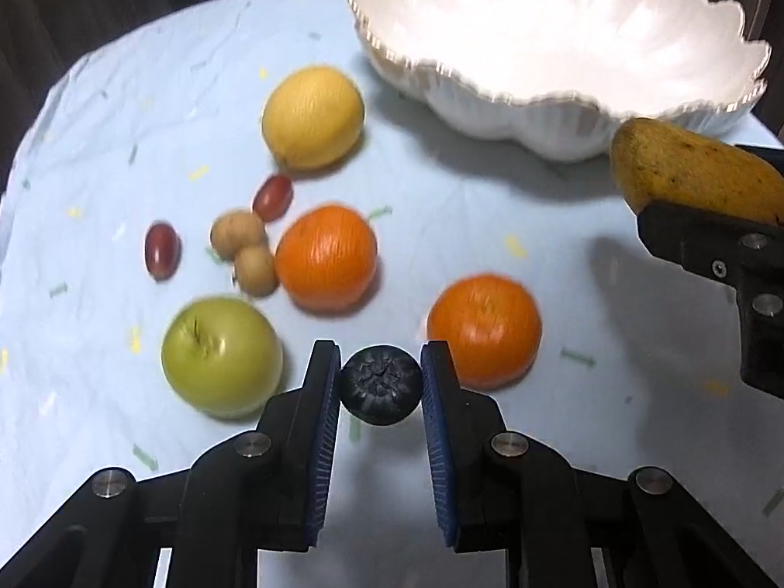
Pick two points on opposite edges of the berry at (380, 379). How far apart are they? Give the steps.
Actual size ~ 2.1 cm
Edges: (380, 345), (380, 426)
Apparent size = 426 - 345 = 81 px
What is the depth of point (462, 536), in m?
0.062
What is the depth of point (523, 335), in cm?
16.7
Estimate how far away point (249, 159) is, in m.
0.283
